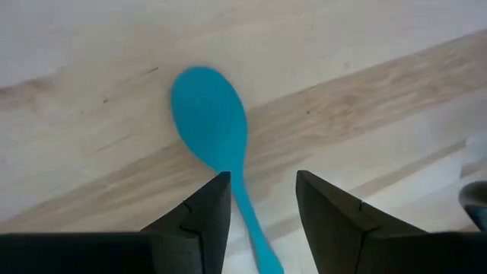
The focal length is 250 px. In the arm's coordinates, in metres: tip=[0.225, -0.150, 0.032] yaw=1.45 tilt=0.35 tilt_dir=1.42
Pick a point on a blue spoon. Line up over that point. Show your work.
Blue spoon: at (208, 113)
Where the gripper would land: (231, 141)
Error right in the image ~ -0.016 m
Error up in the image ~ 0.021 m
Image right, in the arm's axes = (cos(yaw), sin(yaw)) = (cos(1.45), sin(1.45)) = (0.121, 0.993)
Image up, in the arm's axes = (-sin(yaw), cos(yaw)) = (-0.993, 0.121)
Move = error right * image right + error up * image up = -0.016 * (0.121, 0.993) + 0.021 * (-0.993, 0.121) = (-0.023, -0.013) m
New position = tip + move = (0.225, -0.150) + (-0.023, -0.013) = (0.202, -0.163) m
Distance to move = sqrt((-0.023)**2 + (-0.013)**2) = 0.026 m
Already lined up (within 0.02 m)? 0.026 >= 0.02, so no
